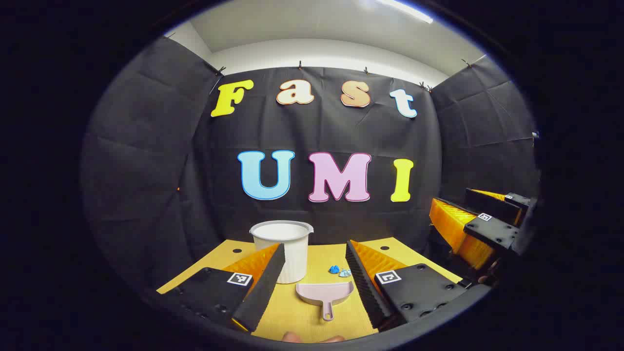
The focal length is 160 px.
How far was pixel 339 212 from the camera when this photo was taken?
2.065 feet

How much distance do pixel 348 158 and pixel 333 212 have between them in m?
0.260

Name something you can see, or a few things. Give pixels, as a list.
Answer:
- white ribbed plastic bin (287, 250)
- pale pink plastic dustpan (324, 293)

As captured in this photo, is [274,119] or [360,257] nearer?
[360,257]

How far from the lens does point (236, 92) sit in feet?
1.943

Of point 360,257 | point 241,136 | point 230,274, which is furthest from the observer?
point 241,136

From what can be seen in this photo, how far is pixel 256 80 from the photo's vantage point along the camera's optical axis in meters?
0.595

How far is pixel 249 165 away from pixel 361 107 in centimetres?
57.1

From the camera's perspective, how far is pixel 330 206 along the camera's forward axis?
0.628m

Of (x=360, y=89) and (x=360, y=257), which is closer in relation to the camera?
(x=360, y=257)

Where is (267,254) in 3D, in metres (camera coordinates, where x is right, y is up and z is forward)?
(-0.036, -0.071, 0.110)

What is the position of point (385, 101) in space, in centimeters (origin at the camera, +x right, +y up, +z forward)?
(36.1, 42.9, 61.0)

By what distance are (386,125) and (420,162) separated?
268 mm

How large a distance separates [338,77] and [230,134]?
23.55 inches

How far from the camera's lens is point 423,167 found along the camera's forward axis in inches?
24.76

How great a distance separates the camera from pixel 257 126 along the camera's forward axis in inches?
23.77

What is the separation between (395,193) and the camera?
24.82 inches

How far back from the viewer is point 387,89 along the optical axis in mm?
609
